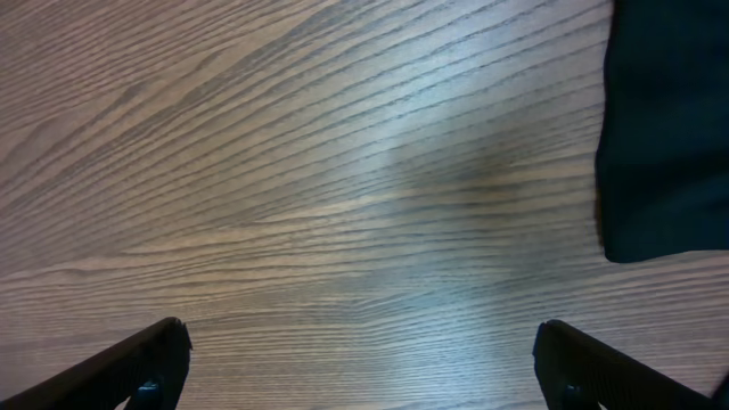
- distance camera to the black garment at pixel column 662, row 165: 0.196 m
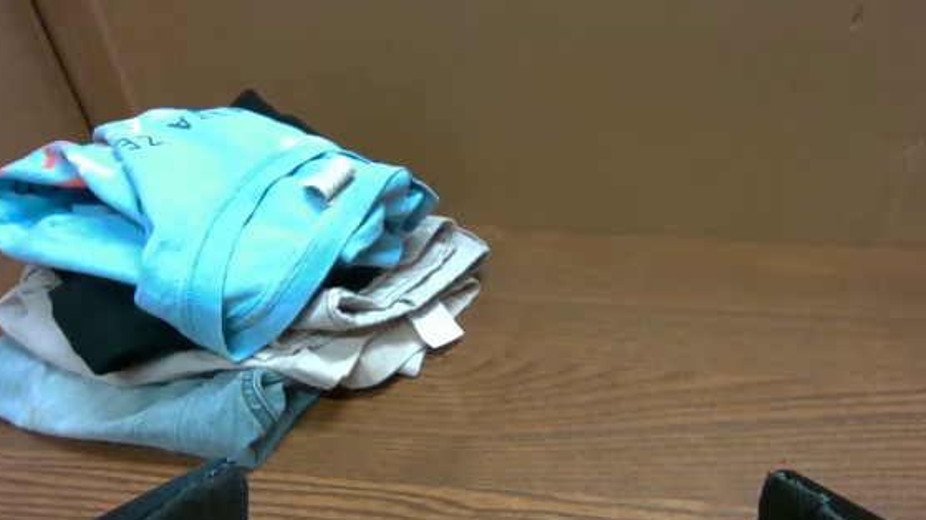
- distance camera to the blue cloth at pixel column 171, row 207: 0.295 m
